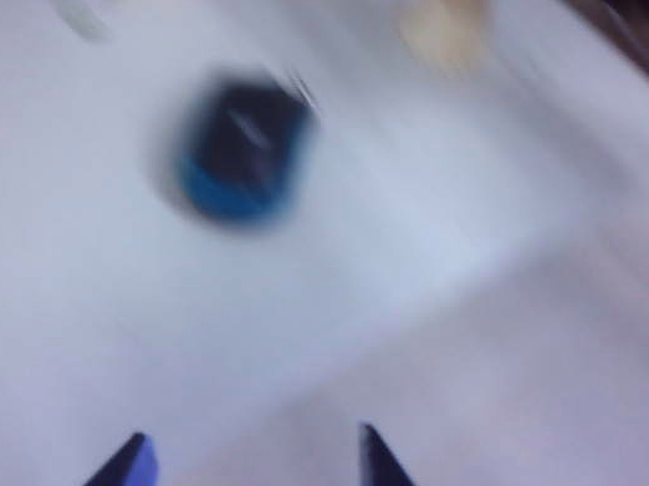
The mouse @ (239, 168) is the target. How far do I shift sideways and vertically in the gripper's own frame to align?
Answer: left: 25 millimetres, down: 25 millimetres
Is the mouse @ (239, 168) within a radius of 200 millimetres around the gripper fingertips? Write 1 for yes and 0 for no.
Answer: 1
